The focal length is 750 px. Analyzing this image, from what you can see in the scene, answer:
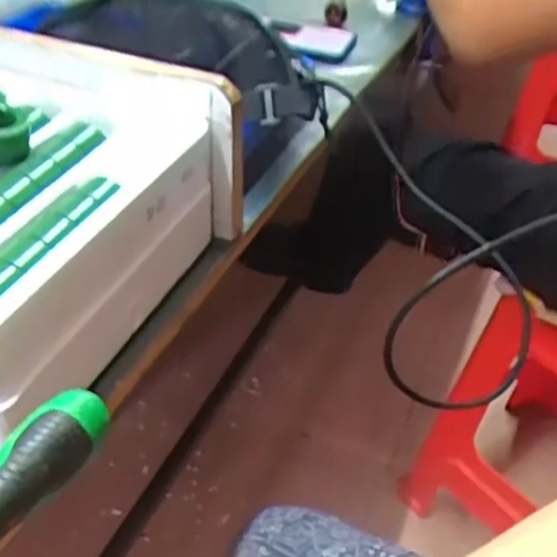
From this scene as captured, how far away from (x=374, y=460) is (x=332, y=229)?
420 mm

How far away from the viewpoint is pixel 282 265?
1549mm

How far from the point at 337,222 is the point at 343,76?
0.425 meters

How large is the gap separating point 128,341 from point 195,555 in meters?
0.781

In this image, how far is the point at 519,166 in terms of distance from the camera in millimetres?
891

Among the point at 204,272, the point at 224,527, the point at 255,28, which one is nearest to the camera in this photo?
the point at 204,272

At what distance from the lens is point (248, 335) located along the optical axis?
1.419 m

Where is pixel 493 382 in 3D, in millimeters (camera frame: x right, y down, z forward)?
(309, 150, 1088)

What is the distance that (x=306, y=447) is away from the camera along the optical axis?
136.8 centimetres

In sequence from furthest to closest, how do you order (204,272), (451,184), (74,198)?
(451,184) > (204,272) > (74,198)

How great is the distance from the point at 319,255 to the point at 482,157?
0.573 m

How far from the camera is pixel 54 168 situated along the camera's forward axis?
19.66 inches

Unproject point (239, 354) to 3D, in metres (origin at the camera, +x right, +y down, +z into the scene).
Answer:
(-0.074, 0.144, 1.427)

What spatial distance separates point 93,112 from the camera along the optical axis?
0.553 m

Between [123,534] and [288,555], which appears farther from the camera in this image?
[123,534]

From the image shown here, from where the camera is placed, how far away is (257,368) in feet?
4.682

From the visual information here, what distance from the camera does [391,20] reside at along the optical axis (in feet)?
3.581

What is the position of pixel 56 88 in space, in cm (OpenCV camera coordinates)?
(-16.4, -14.0, 55.8)

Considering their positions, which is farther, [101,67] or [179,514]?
[179,514]

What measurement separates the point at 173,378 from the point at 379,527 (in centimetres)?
47.4

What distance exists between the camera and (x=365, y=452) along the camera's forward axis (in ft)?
4.446

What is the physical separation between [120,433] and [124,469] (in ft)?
0.215

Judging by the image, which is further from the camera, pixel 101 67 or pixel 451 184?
pixel 451 184
